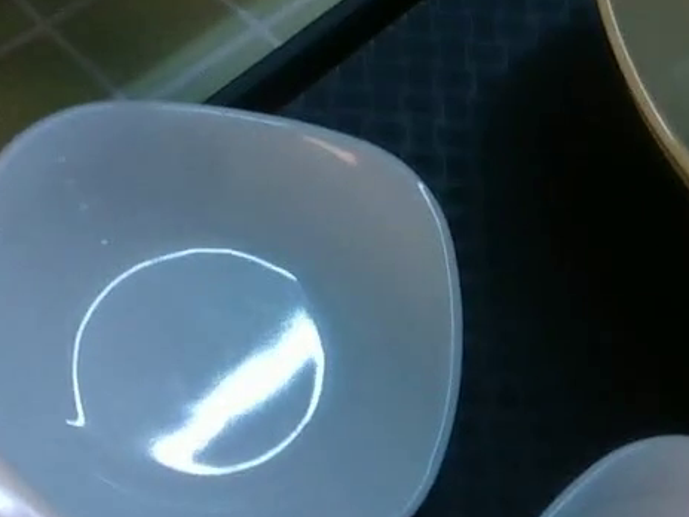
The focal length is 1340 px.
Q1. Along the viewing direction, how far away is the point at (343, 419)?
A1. It's roughly 34.8 cm from the lens.

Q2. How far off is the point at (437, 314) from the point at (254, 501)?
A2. Best guess: 6.6 cm.

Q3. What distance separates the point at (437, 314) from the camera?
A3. The point at (437, 314) sits about 35.1 cm away.

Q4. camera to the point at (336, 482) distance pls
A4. Approximately 33.6 cm.

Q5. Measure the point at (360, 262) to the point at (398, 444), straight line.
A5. Straight line: 5.4 cm.

